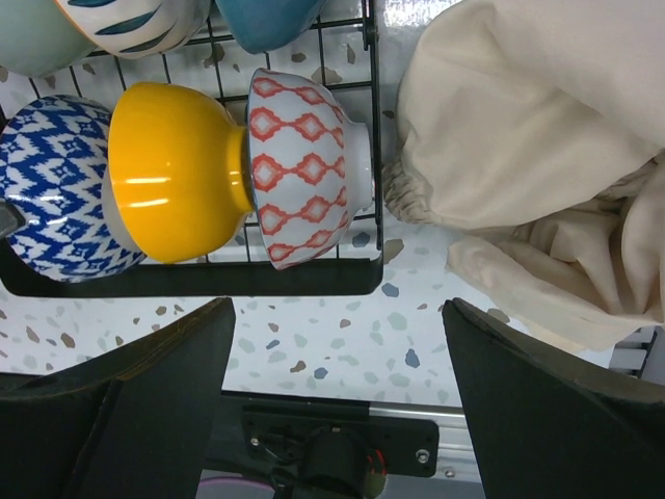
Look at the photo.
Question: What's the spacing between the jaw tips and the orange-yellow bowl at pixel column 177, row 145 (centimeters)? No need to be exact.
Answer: 13 centimeters

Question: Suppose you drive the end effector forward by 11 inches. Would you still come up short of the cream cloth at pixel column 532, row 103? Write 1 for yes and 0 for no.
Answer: 0

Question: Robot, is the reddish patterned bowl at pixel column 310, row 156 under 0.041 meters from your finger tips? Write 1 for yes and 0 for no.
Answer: 0

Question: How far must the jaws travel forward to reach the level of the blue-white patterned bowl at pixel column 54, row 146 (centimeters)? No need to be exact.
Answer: 10 centimeters

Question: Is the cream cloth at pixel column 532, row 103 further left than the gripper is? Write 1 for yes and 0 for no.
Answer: 0

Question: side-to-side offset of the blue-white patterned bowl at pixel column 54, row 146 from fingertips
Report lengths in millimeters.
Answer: left 151 millimeters

